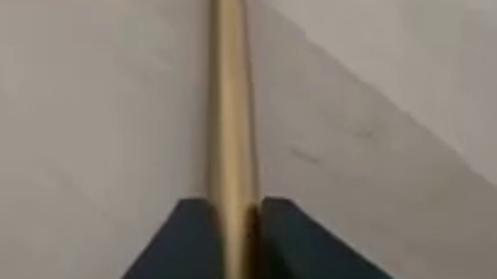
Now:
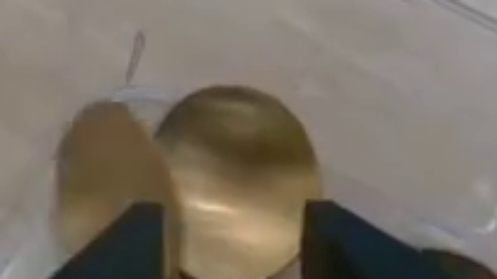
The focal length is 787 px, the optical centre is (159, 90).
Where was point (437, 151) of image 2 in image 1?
out of view
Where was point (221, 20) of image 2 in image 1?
out of view
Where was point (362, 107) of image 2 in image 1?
out of view
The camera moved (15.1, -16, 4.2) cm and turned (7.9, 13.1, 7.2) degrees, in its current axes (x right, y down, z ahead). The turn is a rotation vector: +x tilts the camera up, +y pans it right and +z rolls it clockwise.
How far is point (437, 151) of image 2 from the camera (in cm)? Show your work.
Same point in image 1: out of view, so can't triangulate
Depth ≈ 26.2 cm
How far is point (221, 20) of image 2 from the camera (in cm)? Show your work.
Same point in image 1: out of view, so can't triangulate
Depth ≈ 27.5 cm
